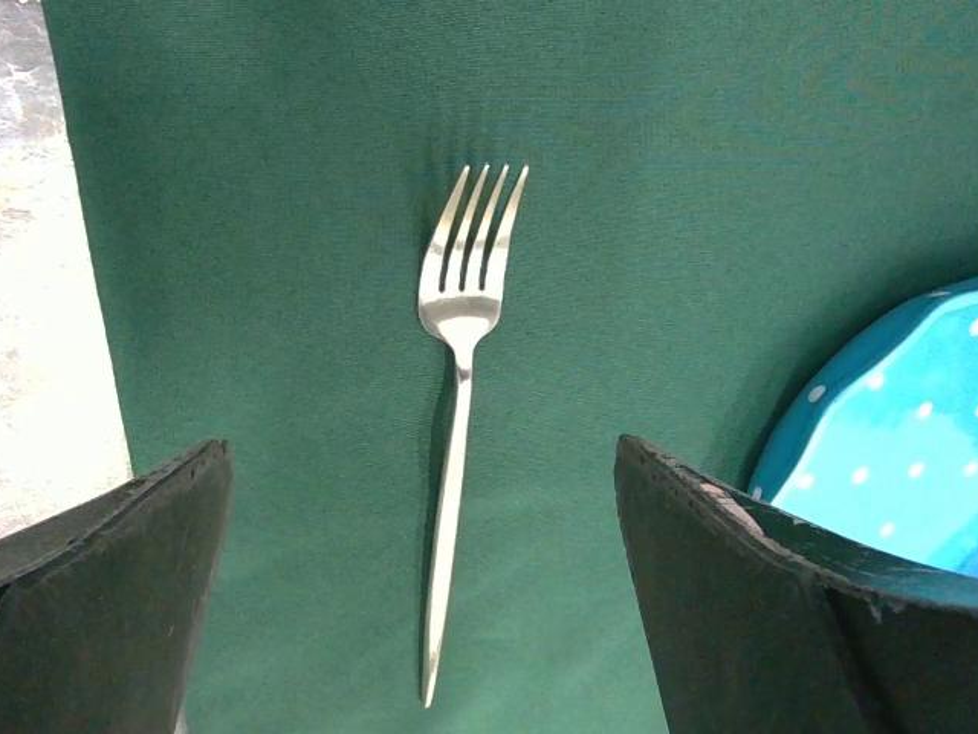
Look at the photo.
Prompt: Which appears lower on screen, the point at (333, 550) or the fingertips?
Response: The point at (333, 550).

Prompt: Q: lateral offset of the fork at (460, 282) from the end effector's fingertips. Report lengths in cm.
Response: Right by 1.2 centimeters.

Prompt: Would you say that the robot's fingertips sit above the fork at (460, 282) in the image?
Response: No.

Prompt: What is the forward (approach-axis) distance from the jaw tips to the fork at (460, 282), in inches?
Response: Approx. 2.7 inches.

